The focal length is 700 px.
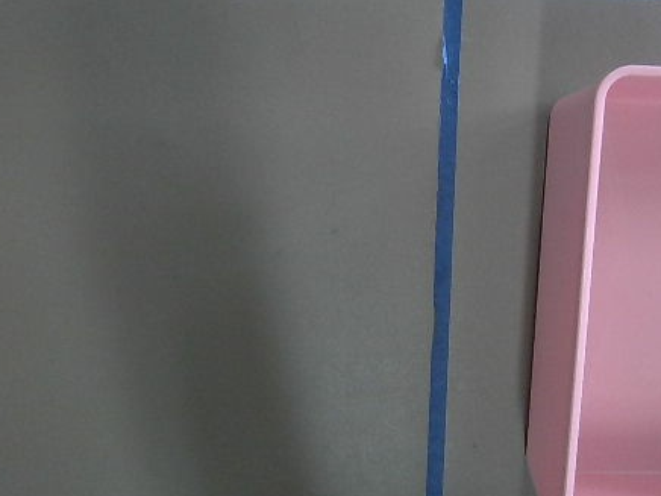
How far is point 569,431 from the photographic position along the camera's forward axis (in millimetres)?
312

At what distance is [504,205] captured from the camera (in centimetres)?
39.2

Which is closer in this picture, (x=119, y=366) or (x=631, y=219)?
(x=631, y=219)

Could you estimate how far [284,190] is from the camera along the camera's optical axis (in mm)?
395

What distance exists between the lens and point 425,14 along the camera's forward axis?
0.374 metres

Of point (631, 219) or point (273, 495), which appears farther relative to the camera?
point (273, 495)

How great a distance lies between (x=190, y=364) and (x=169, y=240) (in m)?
0.073

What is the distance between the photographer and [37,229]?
40.4cm

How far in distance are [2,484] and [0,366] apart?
72mm

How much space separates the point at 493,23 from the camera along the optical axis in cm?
37.4

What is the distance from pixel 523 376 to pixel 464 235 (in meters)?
0.092

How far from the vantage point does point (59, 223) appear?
403 millimetres

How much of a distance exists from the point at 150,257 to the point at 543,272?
21.9 cm

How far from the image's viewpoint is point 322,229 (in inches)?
15.69

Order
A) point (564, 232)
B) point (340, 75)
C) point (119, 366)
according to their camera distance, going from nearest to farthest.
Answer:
point (564, 232), point (340, 75), point (119, 366)

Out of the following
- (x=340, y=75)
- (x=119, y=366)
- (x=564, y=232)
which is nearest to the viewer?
(x=564, y=232)

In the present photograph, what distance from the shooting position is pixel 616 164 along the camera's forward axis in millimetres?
383

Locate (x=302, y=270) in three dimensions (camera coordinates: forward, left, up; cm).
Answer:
(40.3, 1.6, -1.3)

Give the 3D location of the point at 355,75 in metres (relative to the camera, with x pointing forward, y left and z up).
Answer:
(0.382, -0.014, 0.095)

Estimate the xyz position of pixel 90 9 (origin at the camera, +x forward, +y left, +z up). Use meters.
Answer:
(0.381, 0.128, 0.127)

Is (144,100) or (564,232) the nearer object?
(564,232)

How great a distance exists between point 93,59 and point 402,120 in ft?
0.559

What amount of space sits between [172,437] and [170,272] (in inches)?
3.88
